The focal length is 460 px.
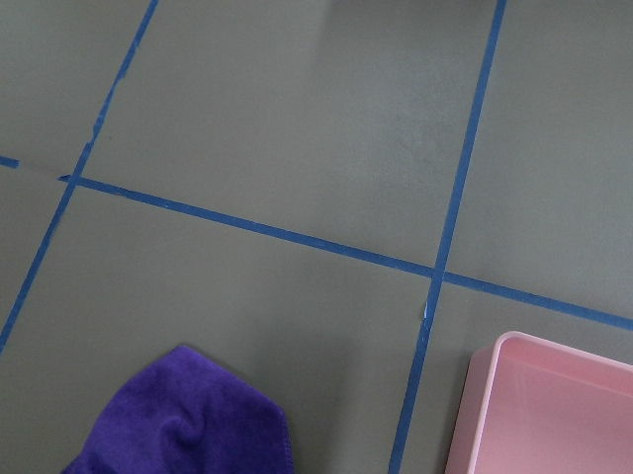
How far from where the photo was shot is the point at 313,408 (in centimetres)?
42.2

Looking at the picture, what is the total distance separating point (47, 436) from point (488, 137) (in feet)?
1.729

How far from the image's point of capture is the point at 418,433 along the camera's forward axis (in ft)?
1.341

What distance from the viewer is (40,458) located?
16.90 inches

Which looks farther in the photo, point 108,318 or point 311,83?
point 311,83

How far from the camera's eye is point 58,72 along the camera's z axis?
54.0cm

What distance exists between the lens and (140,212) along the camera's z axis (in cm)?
48.5

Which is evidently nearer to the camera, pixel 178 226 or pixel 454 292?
pixel 454 292

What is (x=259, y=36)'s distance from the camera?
53.2 centimetres

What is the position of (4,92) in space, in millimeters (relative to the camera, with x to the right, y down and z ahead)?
(-370, -170, 538)

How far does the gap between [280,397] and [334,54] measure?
372mm

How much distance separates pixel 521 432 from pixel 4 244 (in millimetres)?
545

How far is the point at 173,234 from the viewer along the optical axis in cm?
47.6

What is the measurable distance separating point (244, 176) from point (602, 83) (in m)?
0.394

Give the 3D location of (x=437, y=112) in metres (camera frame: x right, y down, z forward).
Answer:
(0.128, -0.132, 0.489)

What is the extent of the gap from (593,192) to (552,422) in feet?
0.739

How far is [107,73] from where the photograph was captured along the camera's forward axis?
1.752 feet

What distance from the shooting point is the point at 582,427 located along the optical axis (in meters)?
0.397

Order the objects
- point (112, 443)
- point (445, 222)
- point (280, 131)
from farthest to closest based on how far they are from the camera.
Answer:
point (280, 131) → point (445, 222) → point (112, 443)

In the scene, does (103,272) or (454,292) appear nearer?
(454,292)

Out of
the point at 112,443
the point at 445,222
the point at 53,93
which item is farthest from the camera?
the point at 53,93

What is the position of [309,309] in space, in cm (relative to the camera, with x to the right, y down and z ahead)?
(-0.8, 7.2, 44.5)

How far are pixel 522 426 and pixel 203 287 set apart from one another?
322 mm
